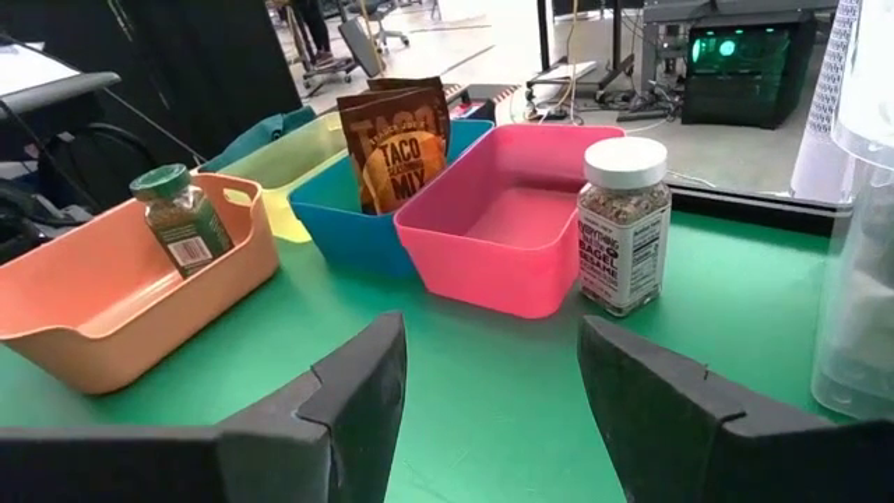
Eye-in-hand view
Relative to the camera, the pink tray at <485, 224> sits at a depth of 42.4 cm.
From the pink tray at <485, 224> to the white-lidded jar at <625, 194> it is 18.0 cm.
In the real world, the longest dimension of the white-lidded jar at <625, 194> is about 11.3 cm.
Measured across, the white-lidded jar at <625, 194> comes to 5.2 cm.
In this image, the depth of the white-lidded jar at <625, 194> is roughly 25.8 cm.
